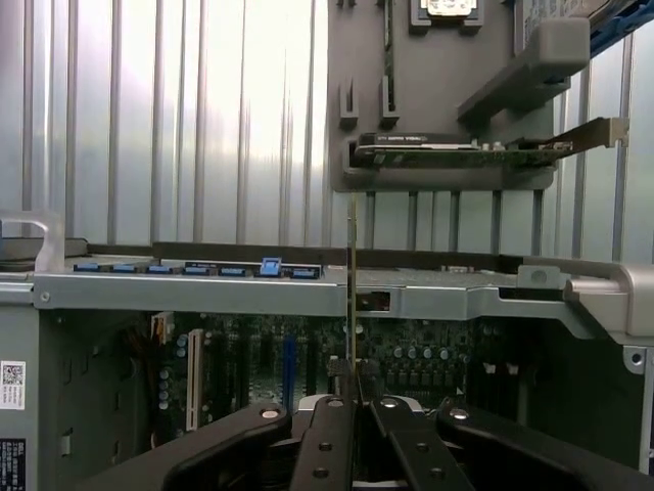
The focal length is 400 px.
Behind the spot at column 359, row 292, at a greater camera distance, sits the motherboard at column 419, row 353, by 15.2 cm.
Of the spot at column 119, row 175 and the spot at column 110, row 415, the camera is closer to the spot at column 110, row 415.
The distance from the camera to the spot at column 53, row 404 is 22.4 cm.
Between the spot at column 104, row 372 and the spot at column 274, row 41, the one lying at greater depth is the spot at column 274, row 41.
